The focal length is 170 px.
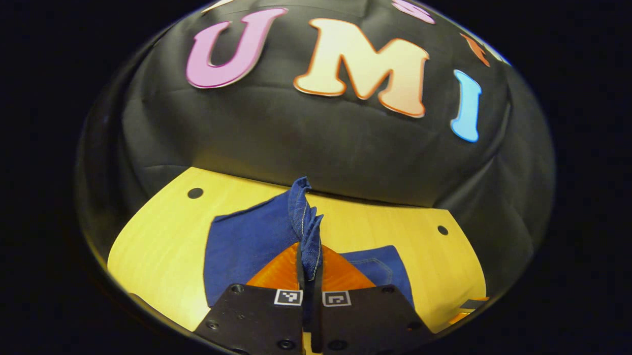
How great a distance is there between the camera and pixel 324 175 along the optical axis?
439mm

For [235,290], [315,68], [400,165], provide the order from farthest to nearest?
[400,165] > [315,68] > [235,290]

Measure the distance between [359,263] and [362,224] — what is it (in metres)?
0.145

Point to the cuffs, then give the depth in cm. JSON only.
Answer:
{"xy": [307, 233], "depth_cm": 14.6}

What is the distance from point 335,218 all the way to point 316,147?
0.210m

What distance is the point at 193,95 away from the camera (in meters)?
0.309

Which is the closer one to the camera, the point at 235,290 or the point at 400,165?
the point at 235,290

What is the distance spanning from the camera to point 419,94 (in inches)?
11.14

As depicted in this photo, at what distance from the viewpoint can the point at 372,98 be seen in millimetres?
307

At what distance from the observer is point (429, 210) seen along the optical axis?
0.473 metres

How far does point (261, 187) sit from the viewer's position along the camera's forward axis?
0.463 m

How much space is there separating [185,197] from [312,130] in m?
0.419

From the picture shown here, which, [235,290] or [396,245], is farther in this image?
[396,245]

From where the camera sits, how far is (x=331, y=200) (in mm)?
462

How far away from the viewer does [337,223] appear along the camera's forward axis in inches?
15.25

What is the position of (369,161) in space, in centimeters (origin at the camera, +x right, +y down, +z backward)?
(13.9, -4.8, -40.2)

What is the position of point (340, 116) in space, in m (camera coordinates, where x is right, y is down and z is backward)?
(0.055, -0.157, -0.341)

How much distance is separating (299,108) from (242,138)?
7.08 inches
